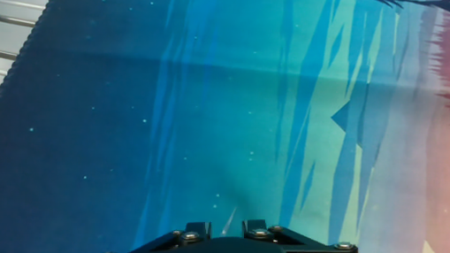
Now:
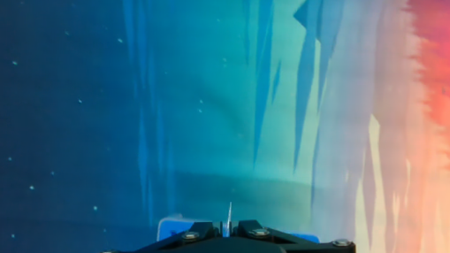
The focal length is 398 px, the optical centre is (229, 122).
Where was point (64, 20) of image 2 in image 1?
[94, 95]
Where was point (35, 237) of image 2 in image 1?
out of view
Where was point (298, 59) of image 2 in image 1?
[334, 162]
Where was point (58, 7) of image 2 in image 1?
[92, 83]
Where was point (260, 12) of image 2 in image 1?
[295, 110]
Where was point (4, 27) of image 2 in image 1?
[34, 95]
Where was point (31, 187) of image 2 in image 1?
out of view
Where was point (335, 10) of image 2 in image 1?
[379, 116]
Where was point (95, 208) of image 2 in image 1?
out of view
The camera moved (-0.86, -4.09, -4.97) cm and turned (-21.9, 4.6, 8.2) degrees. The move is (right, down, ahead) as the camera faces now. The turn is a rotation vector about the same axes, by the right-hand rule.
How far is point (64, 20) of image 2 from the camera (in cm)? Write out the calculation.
In image 1: (94, 95)
Lens distortion: small
Without the rotation = (94, 95) rotated by (21.9, -4.6, -8.2) degrees = (27, -48)
Parallax in y = -48 - 20 = -68 px
Pixels from centre = -48 - 122 = -170 px
Depth = (focal length * move down - pixels from centre * move ahead) / parallax = (398 * (-4.09) - (-170) * (-4.97)) / (-68) = (-1627.82 - 844.9) / (-68) = -2472.72 / (-68) = 36.4 cm
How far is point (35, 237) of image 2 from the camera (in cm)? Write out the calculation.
In image 1: out of view, so can't triangulate
Estimated depth: about 34.6 cm
